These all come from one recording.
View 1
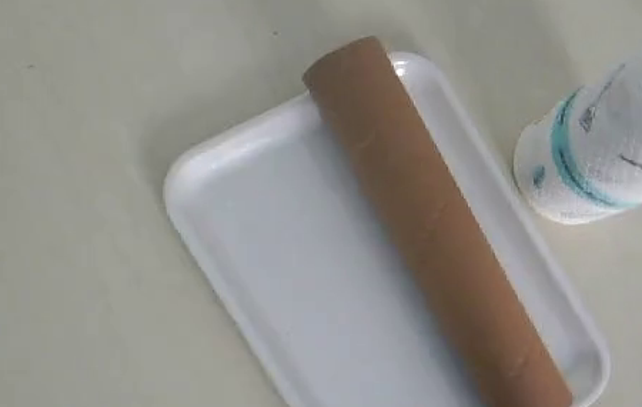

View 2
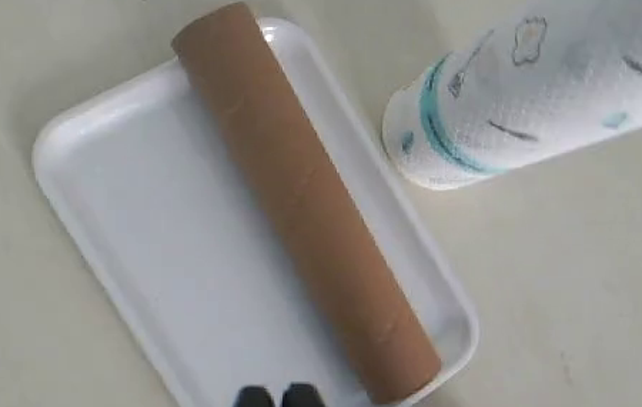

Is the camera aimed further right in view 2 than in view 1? yes
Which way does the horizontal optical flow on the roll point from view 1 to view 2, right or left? left
